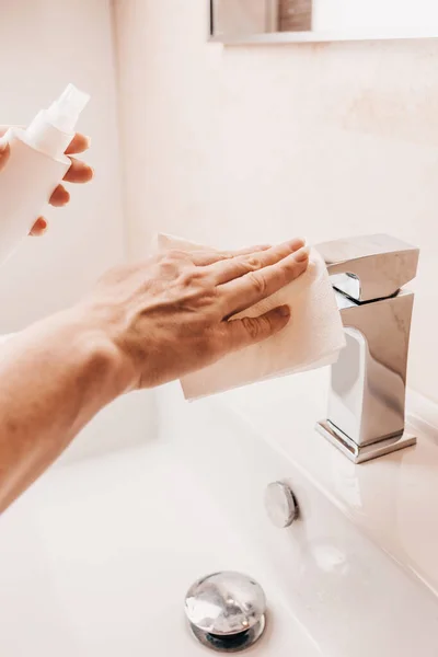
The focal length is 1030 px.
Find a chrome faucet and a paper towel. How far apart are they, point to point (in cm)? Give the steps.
Chrome faucet: at (369, 344), depth ≈ 77.4 cm
Paper towel: at (284, 346), depth ≈ 72.4 cm
Difference in the image plane ≈ 6.7 cm
Depth difference = 77.4 - 72.4 = 5.0 cm
Distance = √(difference in the image plane² + depth difference²) = √(6.7² + 5.0²) = 8.4 cm
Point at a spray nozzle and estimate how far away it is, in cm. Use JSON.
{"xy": [68, 108], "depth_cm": 71.0}
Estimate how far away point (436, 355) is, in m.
0.862
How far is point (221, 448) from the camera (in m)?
0.935
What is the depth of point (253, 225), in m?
1.053
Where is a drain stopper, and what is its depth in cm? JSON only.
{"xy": [226, 611], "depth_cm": 80.7}
